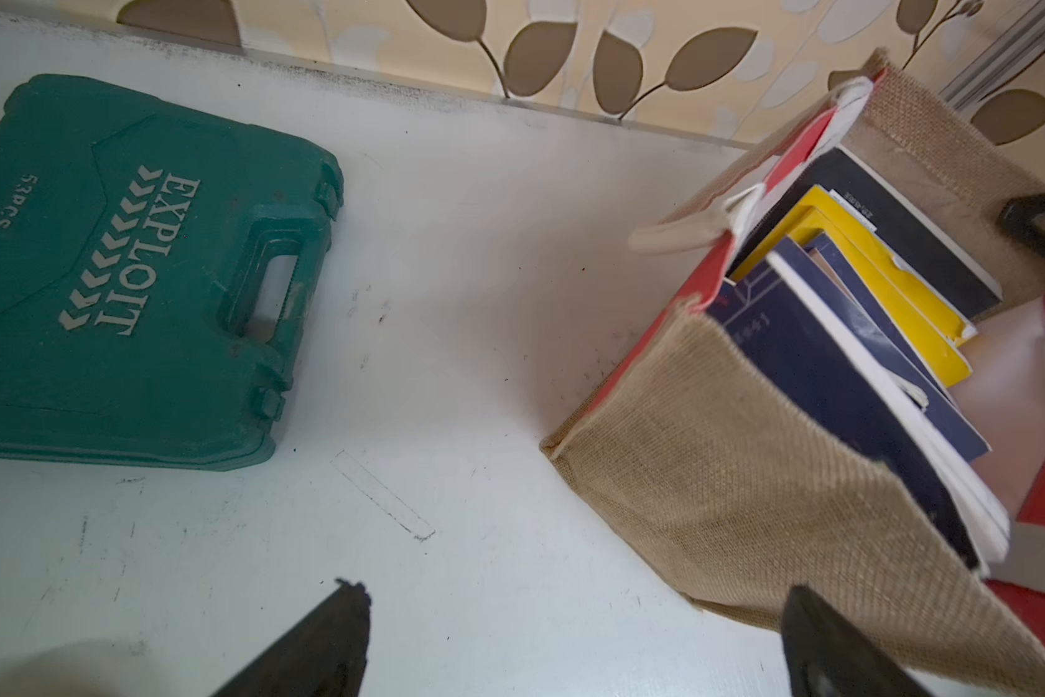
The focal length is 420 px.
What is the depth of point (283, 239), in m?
0.327
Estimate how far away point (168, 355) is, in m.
0.255
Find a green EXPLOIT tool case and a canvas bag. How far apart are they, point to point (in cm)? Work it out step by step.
Green EXPLOIT tool case: at (144, 203), depth: about 27.9 cm
Canvas bag: at (746, 504), depth: about 17.6 cm
Gap across the image: about 39.5 cm
Depth gap = 27.9 - 17.6 = 10.3 cm
Total distance = sqrt(gap across the image^2 + depth gap^2) = sqrt(39.5^2 + 10.3^2) = 40.8 cm
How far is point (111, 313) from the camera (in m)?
0.252
